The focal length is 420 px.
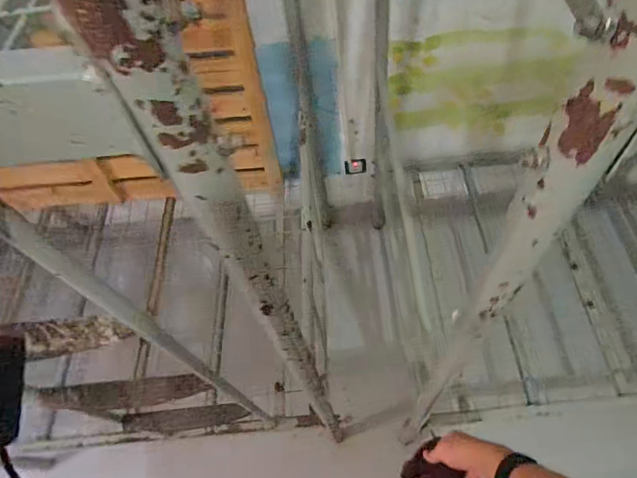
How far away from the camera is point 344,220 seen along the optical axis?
1.83 metres

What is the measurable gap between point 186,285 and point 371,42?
0.87m

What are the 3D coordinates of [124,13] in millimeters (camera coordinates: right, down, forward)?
(-73, -86, 168)

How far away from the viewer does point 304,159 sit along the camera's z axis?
155.8 centimetres

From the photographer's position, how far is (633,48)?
6.15 inches

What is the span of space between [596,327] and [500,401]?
41.7 centimetres

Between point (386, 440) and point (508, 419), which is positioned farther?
point (386, 440)

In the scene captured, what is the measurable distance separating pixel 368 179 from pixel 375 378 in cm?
78.0

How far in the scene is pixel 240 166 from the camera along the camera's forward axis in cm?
145.6

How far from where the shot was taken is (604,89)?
17.4 cm

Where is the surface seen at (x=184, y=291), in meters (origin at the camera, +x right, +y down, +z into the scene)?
(-0.383, 0.153, 1.259)

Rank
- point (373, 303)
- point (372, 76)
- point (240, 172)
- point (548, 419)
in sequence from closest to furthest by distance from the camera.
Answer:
point (548, 419)
point (372, 76)
point (240, 172)
point (373, 303)

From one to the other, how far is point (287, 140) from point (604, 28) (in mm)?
1311

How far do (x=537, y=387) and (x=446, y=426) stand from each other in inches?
10.85

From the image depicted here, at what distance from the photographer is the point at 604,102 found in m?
0.18

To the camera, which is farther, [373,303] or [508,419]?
[373,303]

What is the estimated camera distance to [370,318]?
73.00 inches

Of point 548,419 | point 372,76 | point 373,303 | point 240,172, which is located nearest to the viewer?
point 548,419

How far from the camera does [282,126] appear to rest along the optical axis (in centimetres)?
139.1

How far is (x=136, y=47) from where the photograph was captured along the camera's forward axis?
7.05 inches

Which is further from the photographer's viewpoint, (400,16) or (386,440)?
(386,440)

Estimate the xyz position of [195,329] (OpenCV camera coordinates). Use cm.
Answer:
(-35.7, 26.6, 127.9)

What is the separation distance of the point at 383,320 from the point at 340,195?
1.889ft
